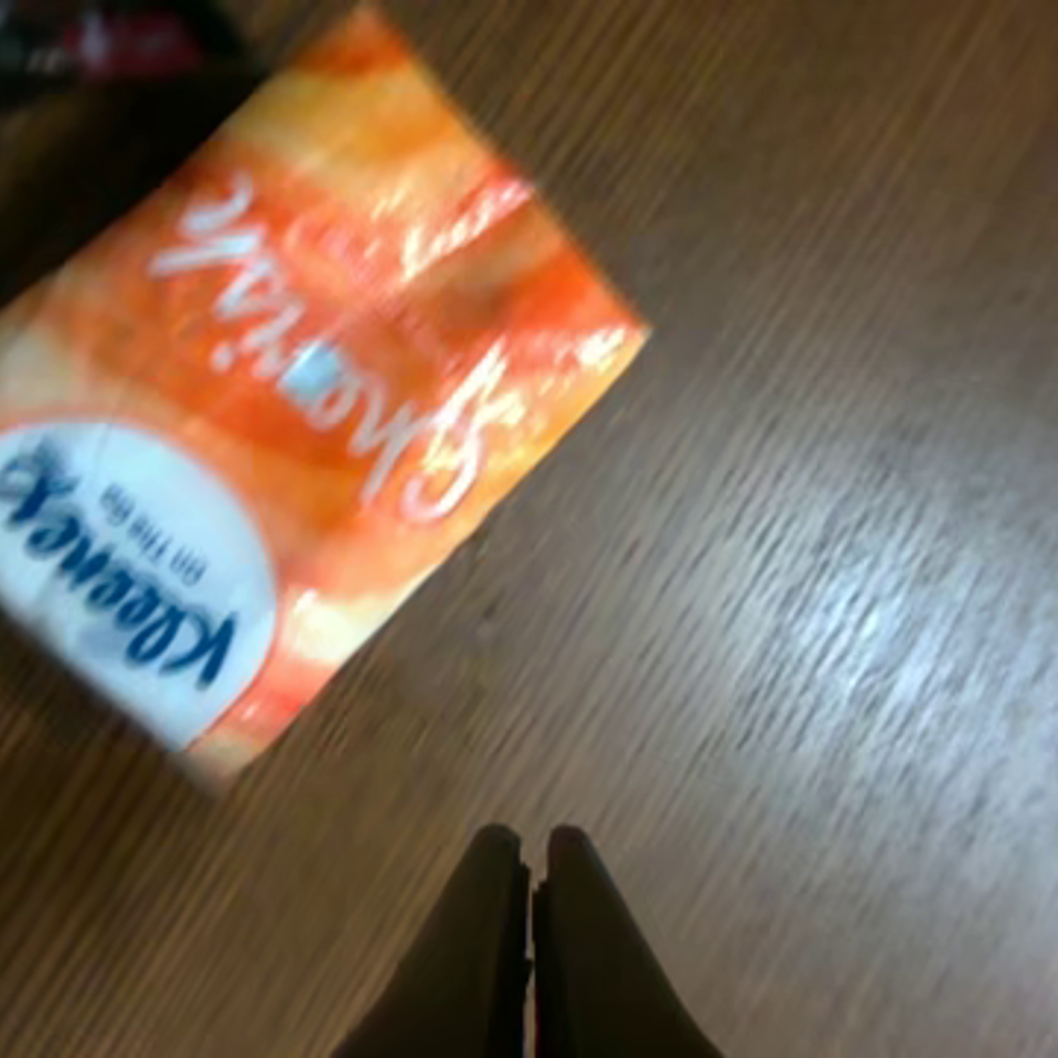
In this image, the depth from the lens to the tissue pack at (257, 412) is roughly 10.2 cm.
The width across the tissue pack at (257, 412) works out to 5.0 cm.
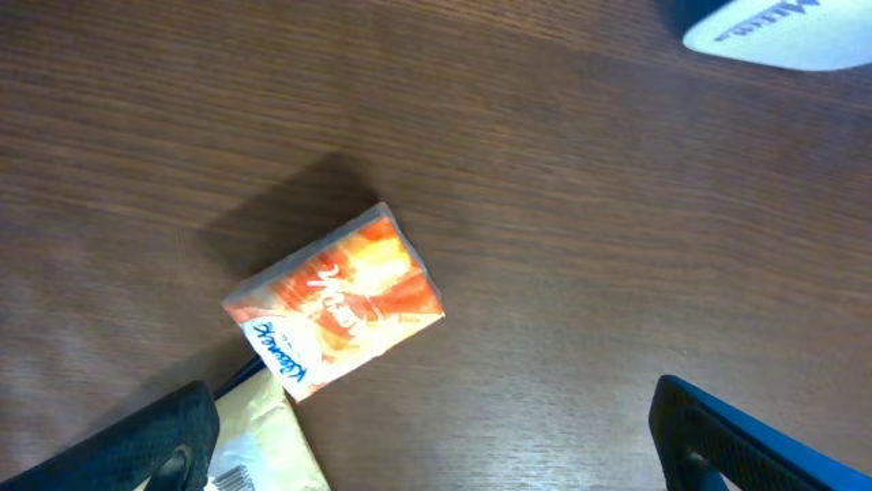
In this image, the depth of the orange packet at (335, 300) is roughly 17.3 cm.
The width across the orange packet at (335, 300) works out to 5.3 cm.
